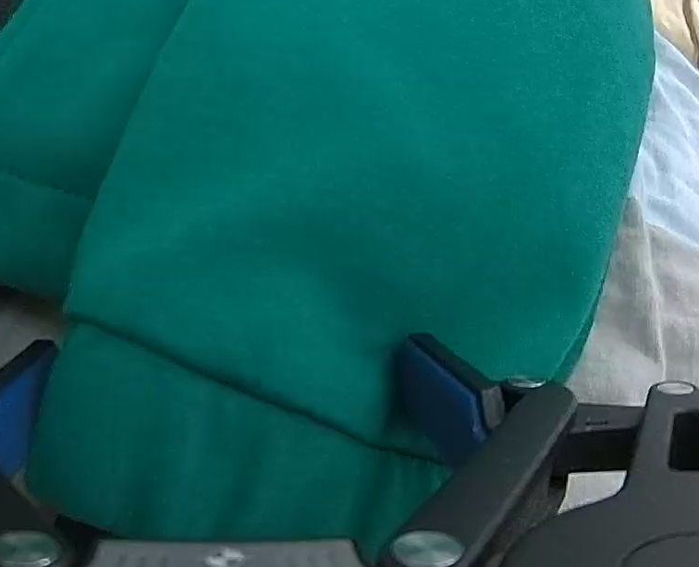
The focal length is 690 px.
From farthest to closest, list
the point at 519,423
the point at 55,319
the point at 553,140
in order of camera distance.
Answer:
the point at 553,140 > the point at 55,319 > the point at 519,423

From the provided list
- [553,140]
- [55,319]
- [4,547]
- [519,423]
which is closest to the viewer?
[4,547]

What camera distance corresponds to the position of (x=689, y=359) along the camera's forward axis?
21.5cm

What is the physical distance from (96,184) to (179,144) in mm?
28

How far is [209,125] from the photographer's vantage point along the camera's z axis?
0.162 metres

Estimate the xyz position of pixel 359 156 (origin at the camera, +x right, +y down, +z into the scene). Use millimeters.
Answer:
(3, -31, 167)

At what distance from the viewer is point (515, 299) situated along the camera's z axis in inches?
6.80

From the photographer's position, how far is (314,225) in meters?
0.158

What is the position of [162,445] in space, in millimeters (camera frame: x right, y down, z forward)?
(-38, 34, 136)

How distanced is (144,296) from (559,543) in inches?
4.07

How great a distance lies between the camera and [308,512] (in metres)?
0.143

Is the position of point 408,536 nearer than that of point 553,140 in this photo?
Yes

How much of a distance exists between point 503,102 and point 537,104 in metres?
0.013

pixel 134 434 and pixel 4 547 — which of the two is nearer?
pixel 4 547

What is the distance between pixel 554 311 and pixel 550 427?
93 mm

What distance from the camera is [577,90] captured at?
0.215 metres

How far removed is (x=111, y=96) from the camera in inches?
7.02

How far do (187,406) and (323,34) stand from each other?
0.108 meters

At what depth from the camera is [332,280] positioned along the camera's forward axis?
0.157 meters

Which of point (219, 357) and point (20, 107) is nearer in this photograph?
point (219, 357)

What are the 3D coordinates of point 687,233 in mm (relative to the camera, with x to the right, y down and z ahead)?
(133, -15, 245)

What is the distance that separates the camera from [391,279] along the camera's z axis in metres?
0.161

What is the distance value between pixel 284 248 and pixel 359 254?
0.018m
